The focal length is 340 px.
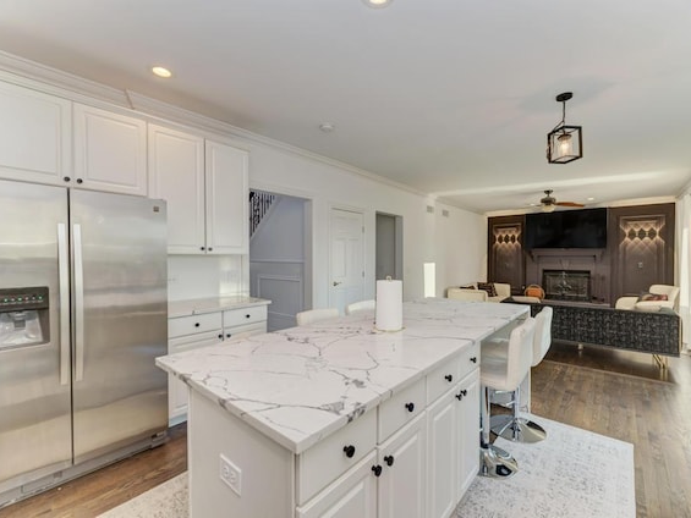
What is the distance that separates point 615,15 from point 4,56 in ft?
11.6

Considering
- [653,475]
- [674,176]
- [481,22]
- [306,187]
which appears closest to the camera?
[481,22]

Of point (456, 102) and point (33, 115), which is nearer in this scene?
point (33, 115)

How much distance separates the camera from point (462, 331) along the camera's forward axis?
1974 millimetres

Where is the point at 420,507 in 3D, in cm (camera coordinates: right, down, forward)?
(32, 105, 145)

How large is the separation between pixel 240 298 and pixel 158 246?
3.60 feet

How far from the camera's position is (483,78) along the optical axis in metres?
2.41

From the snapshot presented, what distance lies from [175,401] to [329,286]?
2264mm

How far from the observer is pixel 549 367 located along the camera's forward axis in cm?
422

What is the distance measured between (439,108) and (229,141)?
191cm

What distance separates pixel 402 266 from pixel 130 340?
4.51m

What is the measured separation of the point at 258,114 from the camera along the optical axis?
304cm

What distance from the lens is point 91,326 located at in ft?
7.10

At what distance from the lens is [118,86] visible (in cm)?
256

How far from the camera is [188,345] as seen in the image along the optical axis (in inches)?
108

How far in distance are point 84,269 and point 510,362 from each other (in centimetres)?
264

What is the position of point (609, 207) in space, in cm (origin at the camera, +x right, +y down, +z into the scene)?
(629, -124, 811)

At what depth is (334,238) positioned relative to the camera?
15.2ft

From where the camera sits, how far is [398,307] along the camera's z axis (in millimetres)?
1981

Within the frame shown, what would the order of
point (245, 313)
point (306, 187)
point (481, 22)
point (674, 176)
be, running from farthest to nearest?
point (674, 176), point (306, 187), point (245, 313), point (481, 22)

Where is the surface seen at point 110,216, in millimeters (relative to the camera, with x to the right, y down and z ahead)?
(-1523, -274, 2238)

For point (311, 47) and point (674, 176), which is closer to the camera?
point (311, 47)

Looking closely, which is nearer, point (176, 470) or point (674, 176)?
point (176, 470)
